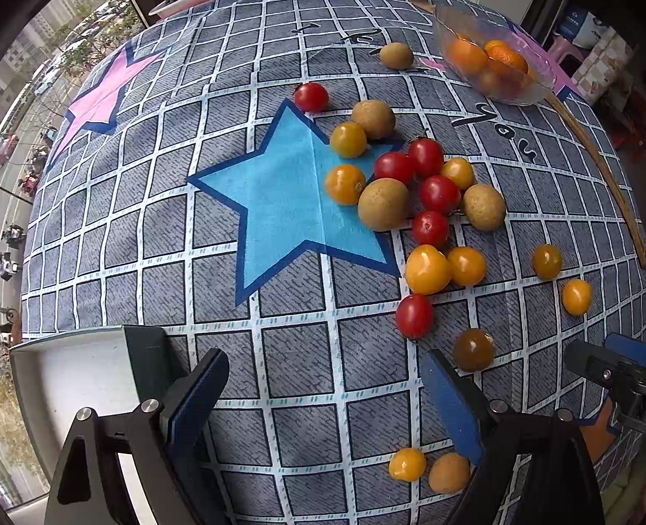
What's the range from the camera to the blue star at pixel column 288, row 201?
The camera is 14.6 cm from the blue star at pixel column 288, row 201.

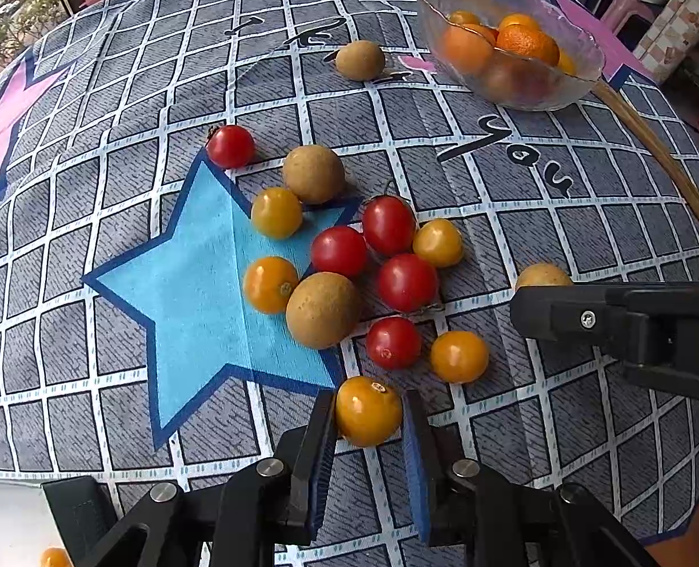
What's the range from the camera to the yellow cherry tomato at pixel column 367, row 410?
The camera is 10.8 cm from the yellow cherry tomato at pixel column 367, row 410.

